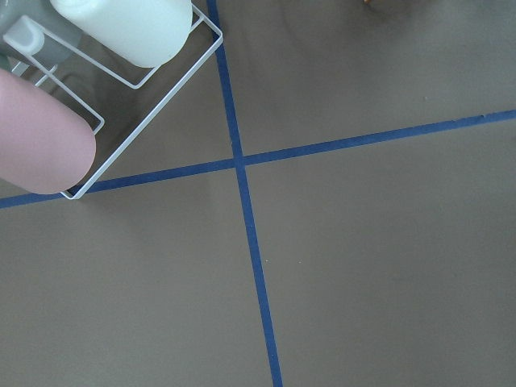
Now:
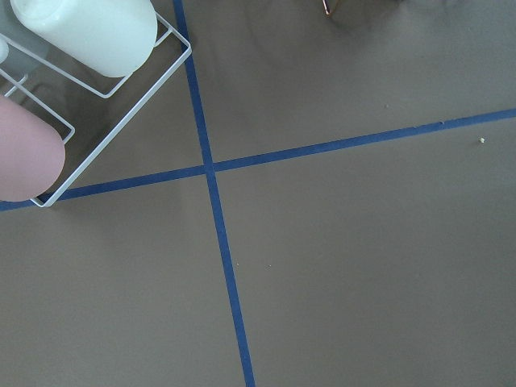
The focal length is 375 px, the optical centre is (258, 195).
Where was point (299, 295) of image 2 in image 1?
[329, 293]
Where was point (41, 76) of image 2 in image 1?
[72, 66]
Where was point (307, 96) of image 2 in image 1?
[342, 87]
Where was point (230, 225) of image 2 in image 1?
[260, 220]
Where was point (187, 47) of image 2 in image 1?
[219, 35]
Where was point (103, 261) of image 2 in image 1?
[131, 255]
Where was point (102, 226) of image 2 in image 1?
[131, 219]
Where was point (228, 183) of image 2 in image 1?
[258, 177]
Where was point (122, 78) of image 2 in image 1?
[153, 68]
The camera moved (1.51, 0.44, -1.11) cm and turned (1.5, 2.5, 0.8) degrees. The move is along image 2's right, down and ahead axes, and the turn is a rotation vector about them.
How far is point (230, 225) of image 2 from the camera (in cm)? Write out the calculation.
Same point in image 1: (260, 220)
Lens distortion: small
Without the rotation = (260, 220) rotated by (-1.5, -2.5, -0.8) degrees = (244, 230)
Shift in x = 244 - 230 = 14 px
Pixels from centre = 244 - 258 = -14 px
Depth = (focal length * move right - pixels from centre * move ahead) / shift = (375 * 1.51 - (-14) * (-1.11)) / 14 = (566.25 - 15.54) / 14 = 550.71 / 14 = 39.3 cm
